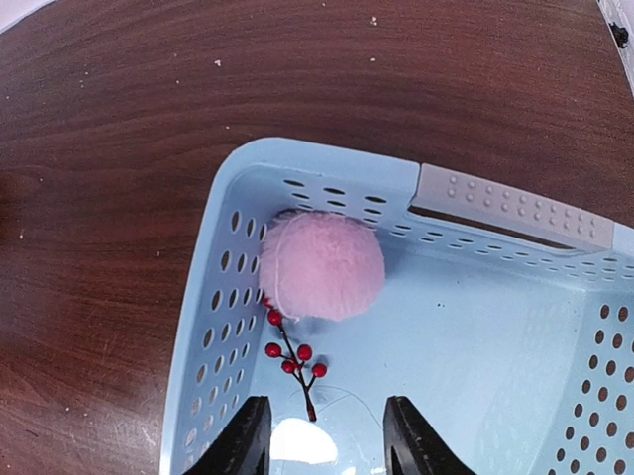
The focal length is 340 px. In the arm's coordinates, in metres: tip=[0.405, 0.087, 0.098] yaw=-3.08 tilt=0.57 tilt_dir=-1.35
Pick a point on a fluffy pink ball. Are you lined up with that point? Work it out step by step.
Fluffy pink ball: at (322, 266)
Spot straight below the gripper: (342, 358)
Offset right in the picture ≈ -0.005 m
Offset up in the picture ≈ 0.048 m
Picture right, in the arm's axes = (cos(yaw), sin(yaw)) = (cos(-3.08), sin(-3.08)) = (-0.998, -0.062)
Picture up, in the arm's axes = (-sin(yaw), cos(yaw)) = (0.062, -0.998)
Move = offset right × picture right + offset up × picture up = -0.005 × (-0.998, -0.062) + 0.048 × (0.062, -0.998) = (0.008, -0.048) m
New position = tip + move = (0.405, 0.087) + (0.008, -0.048) = (0.413, 0.039) m
Distance to move = √(0.008² + (-0.048)²) = 0.049 m
Lined up (within 0.02 m)? 0.049 ≥ 0.02, so no
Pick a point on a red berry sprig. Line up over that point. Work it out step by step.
Red berry sprig: at (293, 363)
Spot straight below the gripper: (342, 358)
Offset right in the picture ≈ -0.025 m
Offset up in the picture ≈ 0.000 m
Picture right, in the arm's axes = (cos(yaw), sin(yaw)) = (cos(-3.08), sin(-3.08)) = (-0.998, -0.062)
Picture up, in the arm's axes = (-sin(yaw), cos(yaw)) = (0.062, -0.998)
Move = offset right × picture right + offset up × picture up = -0.025 × (-0.998, -0.062) + 0.000 × (0.062, -0.998) = (0.025, 0.002) m
New position = tip + move = (0.405, 0.087) + (0.025, 0.002) = (0.430, 0.089) m
Distance to move = √(0.025² + 0.002²) = 0.025 m
Lined up before moving (within 0.02 m)? 0.025 ≥ 0.02, so no
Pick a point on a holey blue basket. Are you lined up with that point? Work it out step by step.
Holey blue basket: at (502, 331)
Spot straight below the gripper: (342, 358)
Offset right in the picture ≈ 0.092 m
Offset up in the picture ≈ 0.010 m
Picture right, in the arm's axes = (cos(yaw), sin(yaw)) = (cos(-3.08), sin(-3.08)) = (-0.998, -0.062)
Picture up, in the arm's axes = (-sin(yaw), cos(yaw)) = (0.062, -0.998)
Move = offset right × picture right + offset up × picture up = 0.092 × (-0.998, -0.062) + 0.010 × (0.062, -0.998) = (-0.091, -0.016) m
New position = tip + move = (0.405, 0.087) + (-0.091, -0.016) = (0.314, 0.071) m
Distance to move = √((-0.091)² + (-0.016)²) = 0.092 m
Lined up (within 0.02 m)? 0.092 ≥ 0.02, so no
